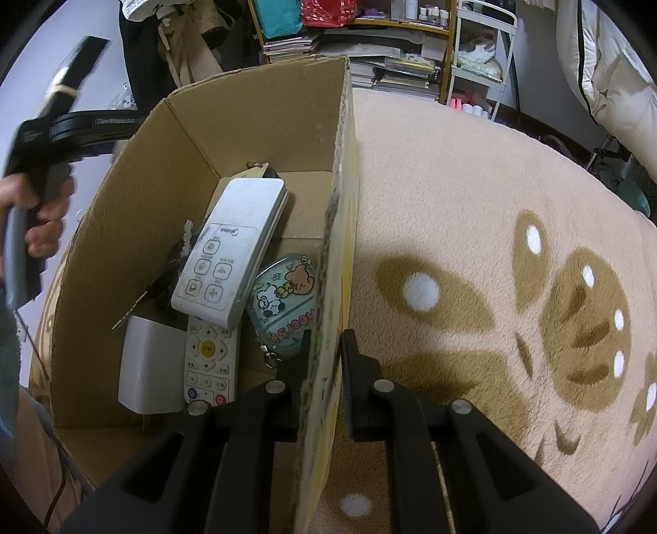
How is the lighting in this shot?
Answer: The scene is lit brightly enough to see clearly, with softer shadows inside the box.
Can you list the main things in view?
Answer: There is a cardboard box holding remotes, a white block, keys and a cartoon pouch, plus a patterned blanket, black gripper jaws, a hand on a handle and cluttered shelves.
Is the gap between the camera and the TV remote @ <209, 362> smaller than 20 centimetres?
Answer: yes
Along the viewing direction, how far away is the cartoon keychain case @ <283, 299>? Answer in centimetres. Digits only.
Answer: 14.7
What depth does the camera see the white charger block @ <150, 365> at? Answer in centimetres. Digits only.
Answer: 12.2
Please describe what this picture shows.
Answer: A black gripper is held in front of an open box of small household items beside a beige and brown patterned blanket, with shelves in the background.
